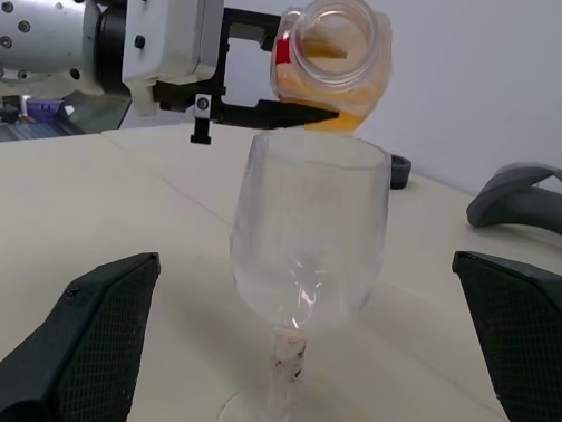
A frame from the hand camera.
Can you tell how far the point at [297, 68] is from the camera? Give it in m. 0.216 m.
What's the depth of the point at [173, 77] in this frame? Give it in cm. 20.4 cm.
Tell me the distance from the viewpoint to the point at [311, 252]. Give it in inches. 7.0 in.
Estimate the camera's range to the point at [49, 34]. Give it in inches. 8.8 in.
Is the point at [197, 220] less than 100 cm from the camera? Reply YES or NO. YES.
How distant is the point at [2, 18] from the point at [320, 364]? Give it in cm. 27.9 cm.
